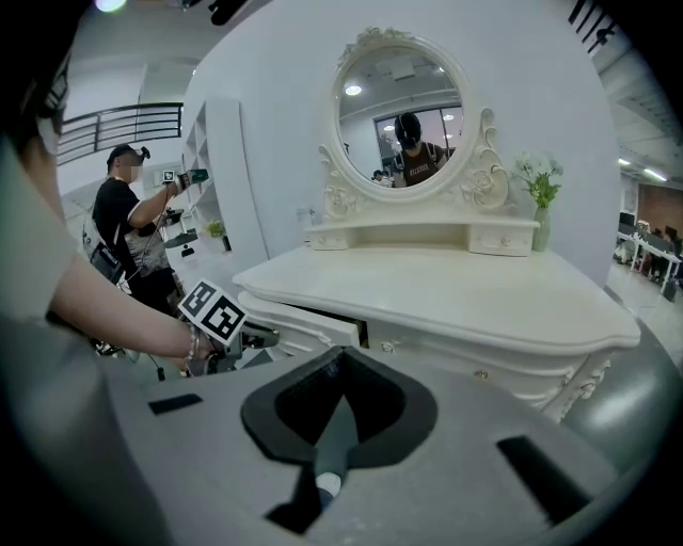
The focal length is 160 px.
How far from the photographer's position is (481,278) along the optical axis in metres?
0.246

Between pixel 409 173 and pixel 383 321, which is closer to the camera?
pixel 383 321

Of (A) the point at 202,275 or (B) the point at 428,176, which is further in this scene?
(A) the point at 202,275

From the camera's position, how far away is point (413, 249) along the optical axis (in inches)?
18.59

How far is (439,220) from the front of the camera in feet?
1.241

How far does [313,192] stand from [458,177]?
593 millimetres

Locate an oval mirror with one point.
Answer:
(401,101)

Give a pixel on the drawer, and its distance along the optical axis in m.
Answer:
(311, 326), 0.282 m

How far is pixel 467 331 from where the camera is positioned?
15.5cm

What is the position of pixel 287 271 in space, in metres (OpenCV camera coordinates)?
(-0.164, 0.007, 0.462)

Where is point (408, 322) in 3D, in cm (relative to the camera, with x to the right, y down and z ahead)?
(8.6, 7.1, 19.9)

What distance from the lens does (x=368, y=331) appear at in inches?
10.92

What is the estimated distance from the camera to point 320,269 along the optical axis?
0.433 m

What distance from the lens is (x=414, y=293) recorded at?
248 mm

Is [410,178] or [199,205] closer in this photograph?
[410,178]

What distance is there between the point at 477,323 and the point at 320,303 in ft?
0.782

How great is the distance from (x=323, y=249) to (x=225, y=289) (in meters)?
0.765

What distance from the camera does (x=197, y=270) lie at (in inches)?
29.67

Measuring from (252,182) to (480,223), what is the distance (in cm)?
124.8
